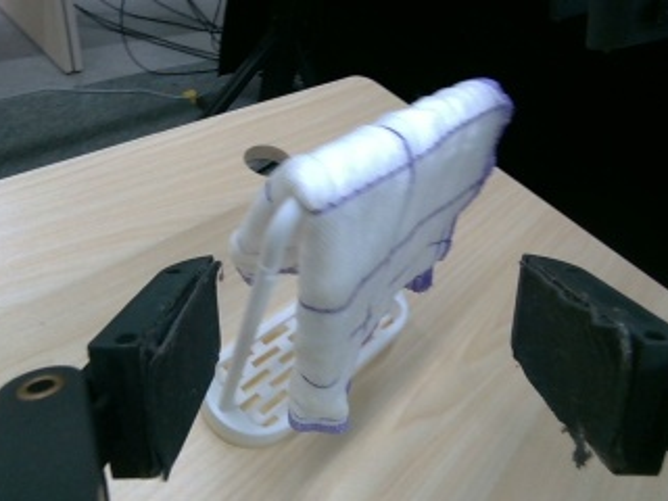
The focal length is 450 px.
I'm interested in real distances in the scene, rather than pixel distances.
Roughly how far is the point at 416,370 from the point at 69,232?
278 millimetres

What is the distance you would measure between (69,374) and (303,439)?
240 millimetres

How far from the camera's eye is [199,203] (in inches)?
15.31

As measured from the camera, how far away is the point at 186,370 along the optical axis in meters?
0.080

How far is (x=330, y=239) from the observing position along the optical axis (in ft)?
0.489

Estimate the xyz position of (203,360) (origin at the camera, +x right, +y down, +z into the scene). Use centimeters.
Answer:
(-2.5, 2.1, 8.8)

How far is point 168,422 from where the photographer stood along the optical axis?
0.072m

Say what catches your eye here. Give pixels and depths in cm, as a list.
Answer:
- cloth (380,209): 16.5 cm

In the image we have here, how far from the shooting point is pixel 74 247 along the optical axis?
328 millimetres

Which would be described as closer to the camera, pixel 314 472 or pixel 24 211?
pixel 314 472

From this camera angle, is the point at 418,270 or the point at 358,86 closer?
the point at 418,270

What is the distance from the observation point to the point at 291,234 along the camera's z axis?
14.9 centimetres

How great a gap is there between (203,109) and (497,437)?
1435mm

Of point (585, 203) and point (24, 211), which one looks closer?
point (24, 211)

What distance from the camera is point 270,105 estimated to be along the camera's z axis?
518 mm

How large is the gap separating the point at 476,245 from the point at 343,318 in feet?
1.029

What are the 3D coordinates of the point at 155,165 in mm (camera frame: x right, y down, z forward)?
(-160, -76, 404)

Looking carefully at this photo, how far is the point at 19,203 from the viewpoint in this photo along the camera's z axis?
0.340 meters
